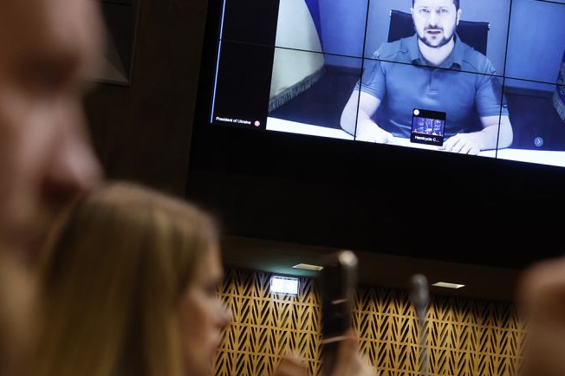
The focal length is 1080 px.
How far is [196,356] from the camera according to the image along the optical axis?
257 cm

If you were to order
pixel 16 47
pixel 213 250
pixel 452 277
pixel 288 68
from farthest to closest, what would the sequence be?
pixel 452 277, pixel 288 68, pixel 213 250, pixel 16 47

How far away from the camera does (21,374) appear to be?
6.35 feet

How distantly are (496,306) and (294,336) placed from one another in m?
2.25

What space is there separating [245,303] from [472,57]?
3.56m

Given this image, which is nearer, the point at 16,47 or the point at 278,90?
the point at 16,47

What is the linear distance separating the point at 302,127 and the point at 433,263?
189 centimetres

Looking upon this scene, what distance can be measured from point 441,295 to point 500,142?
9.28 feet

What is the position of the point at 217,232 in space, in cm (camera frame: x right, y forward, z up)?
(-16, 257, -11)

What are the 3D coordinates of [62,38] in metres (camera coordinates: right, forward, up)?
(-0.14, 0.66, 0.09)

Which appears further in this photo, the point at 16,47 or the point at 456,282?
the point at 456,282

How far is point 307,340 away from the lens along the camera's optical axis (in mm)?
11042

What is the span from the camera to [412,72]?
348 inches

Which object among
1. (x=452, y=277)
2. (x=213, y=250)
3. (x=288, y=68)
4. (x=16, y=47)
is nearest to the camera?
(x=16, y=47)

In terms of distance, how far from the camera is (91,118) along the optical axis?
8.66m

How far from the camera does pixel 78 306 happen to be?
213 cm

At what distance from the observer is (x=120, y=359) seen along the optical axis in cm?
213

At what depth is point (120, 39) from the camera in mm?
8786

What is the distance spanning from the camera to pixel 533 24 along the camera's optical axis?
9049 millimetres

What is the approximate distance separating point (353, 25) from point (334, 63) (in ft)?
1.17

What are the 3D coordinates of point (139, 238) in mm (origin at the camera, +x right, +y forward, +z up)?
(-297, 2230, -105)

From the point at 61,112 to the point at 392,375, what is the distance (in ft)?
35.8
